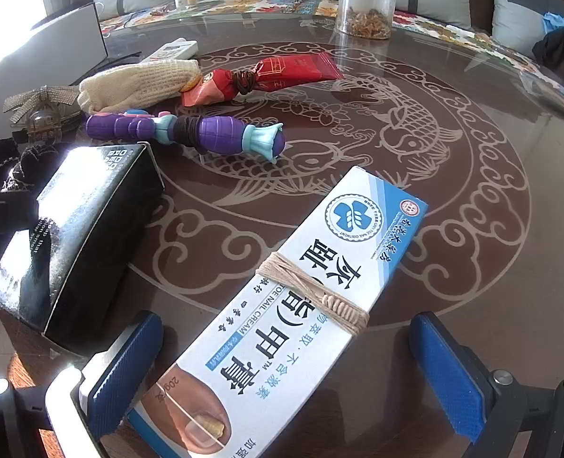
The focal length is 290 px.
For this image, determine the depth of the spot at (496, 53). No need to be exact. 25 inches
For this image, determine the depth of the spot at (132, 35). No need to be exact. 16 inches
For this image, determine the depth of the spot at (456, 179). No need to be exact. 6 inches
For this image, determine the depth of the spot at (282, 425). No need to be exact. 3 inches
